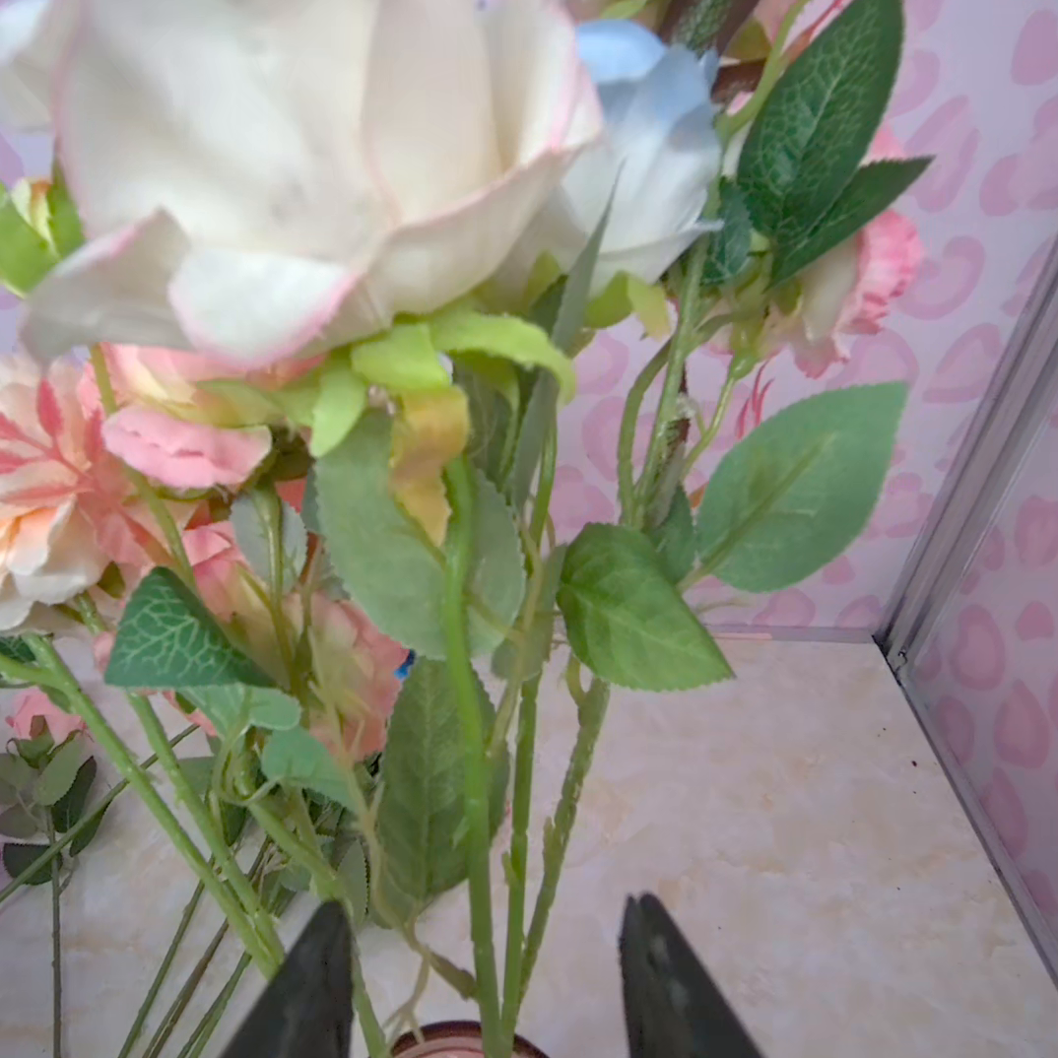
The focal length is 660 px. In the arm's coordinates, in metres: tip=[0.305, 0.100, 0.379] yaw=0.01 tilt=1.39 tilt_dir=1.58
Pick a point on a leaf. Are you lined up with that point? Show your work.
Leaf: pixel (642, 642)
Going straight down, the gripper lands: below the picture
Error right in the picture ≈ 0.039 m
Error up in the picture ≈ 0.067 m
Picture right, in the arm's axes = (cos(yaw), sin(yaw)) = (cos(0.01), sin(0.01)) = (1.000, 0.010)
Picture up, in the arm's axes = (-sin(yaw), cos(yaw)) = (-0.010, 1.000)
Move = error right × picture right + error up × picture up = 0.039 × (1.000, 0.010) + 0.067 × (-0.010, 1.000) = (0.038, 0.067) m
Target = tip + move = (0.305, 0.100) + (0.038, 0.067) = (0.343, 0.167) m
Length of the move = √(0.038² + 0.067²) = 0.077 m
Lined up (within 0.02 m)? 0.077 ≥ 0.02, so no
